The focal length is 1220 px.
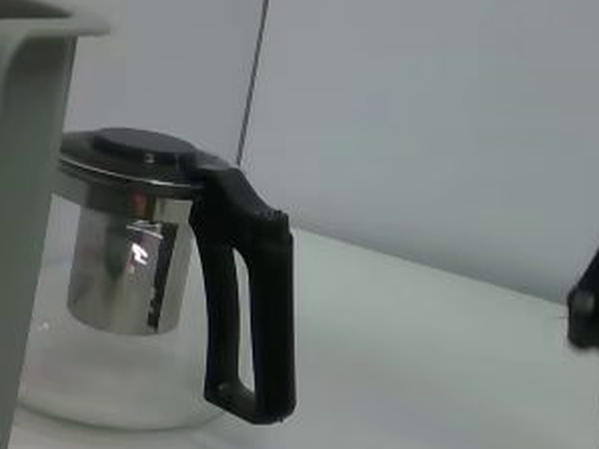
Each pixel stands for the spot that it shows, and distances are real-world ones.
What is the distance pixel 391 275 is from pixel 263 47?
0.213 metres

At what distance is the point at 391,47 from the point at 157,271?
435mm

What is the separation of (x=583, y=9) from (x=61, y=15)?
62.2cm

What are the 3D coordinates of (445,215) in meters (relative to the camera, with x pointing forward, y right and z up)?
(0.934, 0.112, 0.007)

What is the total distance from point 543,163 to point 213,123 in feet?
0.832

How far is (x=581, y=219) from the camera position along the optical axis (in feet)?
2.954

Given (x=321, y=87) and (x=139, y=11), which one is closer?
(x=139, y=11)

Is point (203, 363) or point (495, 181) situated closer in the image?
point (203, 363)

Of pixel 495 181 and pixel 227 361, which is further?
pixel 495 181

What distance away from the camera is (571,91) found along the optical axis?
884 mm

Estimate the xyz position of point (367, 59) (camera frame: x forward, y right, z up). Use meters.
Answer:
(0.929, 0.052, 0.126)

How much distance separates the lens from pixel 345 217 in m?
0.961

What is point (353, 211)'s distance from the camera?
37.73 inches

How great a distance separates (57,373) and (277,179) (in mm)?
449

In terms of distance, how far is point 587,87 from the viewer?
2.886 ft

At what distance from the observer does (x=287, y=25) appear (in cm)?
94.4

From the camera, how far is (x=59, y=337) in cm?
55.4

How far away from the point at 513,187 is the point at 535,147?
34 mm

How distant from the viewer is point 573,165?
35.20 inches

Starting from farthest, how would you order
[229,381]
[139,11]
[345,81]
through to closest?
[345,81], [139,11], [229,381]

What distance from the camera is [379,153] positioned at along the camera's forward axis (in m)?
0.941

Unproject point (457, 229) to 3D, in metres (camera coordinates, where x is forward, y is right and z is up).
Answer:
(0.933, 0.122, -0.004)

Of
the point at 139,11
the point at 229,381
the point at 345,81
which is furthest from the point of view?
the point at 345,81
